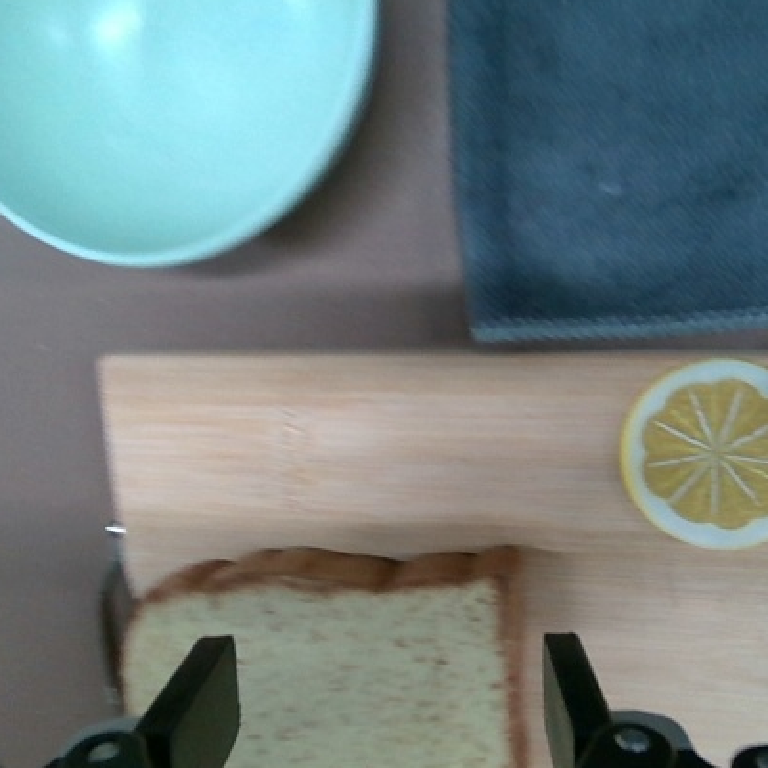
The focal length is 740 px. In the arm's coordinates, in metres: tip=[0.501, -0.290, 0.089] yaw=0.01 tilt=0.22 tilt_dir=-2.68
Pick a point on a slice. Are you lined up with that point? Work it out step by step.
Slice: pixel (338, 715)
Spot straight below the gripper: (454, 520)
Error right in the picture ~ -0.038 m
Error up in the picture ~ -0.069 m
Picture right, in the arm's axes = (cos(yaw), sin(yaw)) = (cos(0.01), sin(0.01)) = (1.000, 0.010)
Picture up, in the arm's axes = (-sin(yaw), cos(yaw)) = (-0.010, 1.000)
Move = error right * picture right + error up * picture up = -0.038 * (1.000, 0.010) + (-0.069) * (-0.010, 1.000) = (-0.037, -0.069) m
Goal = tip + move = (0.501, -0.290) + (-0.037, -0.069) = (0.464, -0.359) m
Distance to move = sqrt((-0.037)**2 + (-0.069)**2) = 0.078 m
Lined up (within 0.02 m)? 0.078 >= 0.02, so no
